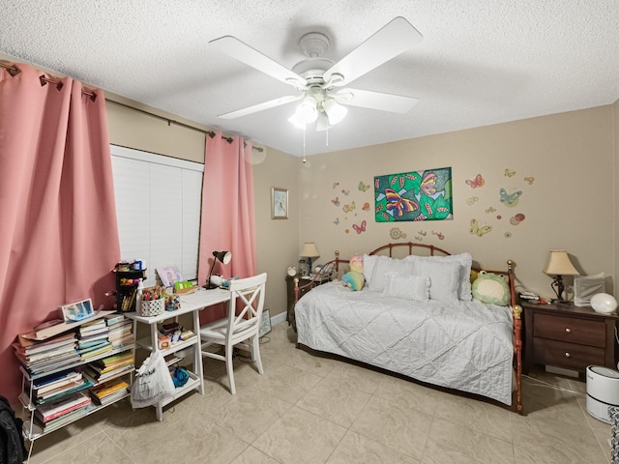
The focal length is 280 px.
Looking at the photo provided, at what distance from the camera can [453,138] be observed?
330cm

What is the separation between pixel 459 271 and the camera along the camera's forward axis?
2922mm

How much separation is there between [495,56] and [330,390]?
2.77m

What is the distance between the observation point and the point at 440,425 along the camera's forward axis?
1988 mm

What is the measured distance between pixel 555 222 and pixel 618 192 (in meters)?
0.51

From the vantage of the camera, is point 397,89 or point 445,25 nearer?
point 445,25

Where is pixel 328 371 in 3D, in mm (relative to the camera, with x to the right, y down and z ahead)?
(183, 1358, 2723)

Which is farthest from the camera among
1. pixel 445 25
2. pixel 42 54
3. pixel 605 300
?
pixel 605 300

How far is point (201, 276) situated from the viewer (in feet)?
9.71

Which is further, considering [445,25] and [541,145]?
[541,145]

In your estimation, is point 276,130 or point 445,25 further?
point 276,130

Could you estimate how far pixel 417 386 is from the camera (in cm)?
247

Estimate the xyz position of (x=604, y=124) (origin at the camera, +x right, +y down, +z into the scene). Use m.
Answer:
(2.74, -1.00, 2.60)

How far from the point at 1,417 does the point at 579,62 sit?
3.94 meters

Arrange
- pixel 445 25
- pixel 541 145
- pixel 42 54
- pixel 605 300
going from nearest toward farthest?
pixel 445 25 → pixel 42 54 → pixel 605 300 → pixel 541 145

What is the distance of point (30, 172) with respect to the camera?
185 cm

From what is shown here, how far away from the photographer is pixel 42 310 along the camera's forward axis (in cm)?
188

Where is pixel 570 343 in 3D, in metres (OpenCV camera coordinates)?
(2.25, 0.96, 2.41)

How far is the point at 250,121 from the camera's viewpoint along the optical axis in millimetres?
2949

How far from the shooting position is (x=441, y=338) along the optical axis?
7.65 feet

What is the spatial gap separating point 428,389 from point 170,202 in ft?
9.62

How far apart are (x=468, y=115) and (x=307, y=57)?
193 centimetres

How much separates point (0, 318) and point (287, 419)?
1985mm
